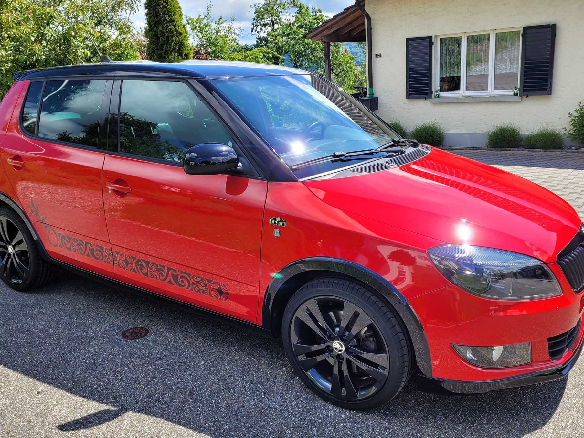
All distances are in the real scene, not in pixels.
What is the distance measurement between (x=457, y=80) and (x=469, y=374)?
11.3m

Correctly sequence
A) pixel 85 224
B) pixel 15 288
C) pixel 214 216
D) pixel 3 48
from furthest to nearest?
pixel 3 48
pixel 15 288
pixel 85 224
pixel 214 216

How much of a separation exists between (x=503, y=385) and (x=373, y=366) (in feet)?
2.04

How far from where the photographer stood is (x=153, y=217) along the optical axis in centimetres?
338

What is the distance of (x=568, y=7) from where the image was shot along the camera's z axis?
35.5ft

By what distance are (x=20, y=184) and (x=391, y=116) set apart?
10711 millimetres

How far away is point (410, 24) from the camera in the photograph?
12.7 metres

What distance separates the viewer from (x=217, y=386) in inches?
125

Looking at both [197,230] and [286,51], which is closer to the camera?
[197,230]

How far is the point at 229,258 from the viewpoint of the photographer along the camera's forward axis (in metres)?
3.10

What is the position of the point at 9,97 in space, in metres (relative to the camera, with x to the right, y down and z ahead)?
(-2.38, -1.02, 4.45)

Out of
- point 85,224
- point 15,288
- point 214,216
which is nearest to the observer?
point 214,216

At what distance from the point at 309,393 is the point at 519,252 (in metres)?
1.42

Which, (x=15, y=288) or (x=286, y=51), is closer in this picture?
(x=15, y=288)

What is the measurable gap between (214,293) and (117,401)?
2.74 feet

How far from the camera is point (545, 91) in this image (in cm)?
1131

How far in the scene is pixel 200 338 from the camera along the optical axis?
3760 mm

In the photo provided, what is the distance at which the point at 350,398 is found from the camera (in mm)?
2880

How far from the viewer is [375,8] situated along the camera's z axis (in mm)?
13150

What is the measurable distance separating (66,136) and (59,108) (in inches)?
9.7

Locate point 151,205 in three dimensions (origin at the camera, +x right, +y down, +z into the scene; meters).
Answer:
(-0.90, -0.08, 3.37)

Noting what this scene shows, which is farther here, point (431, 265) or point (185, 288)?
point (185, 288)

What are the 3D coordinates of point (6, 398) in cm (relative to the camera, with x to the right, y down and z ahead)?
(-169, 106, 308)
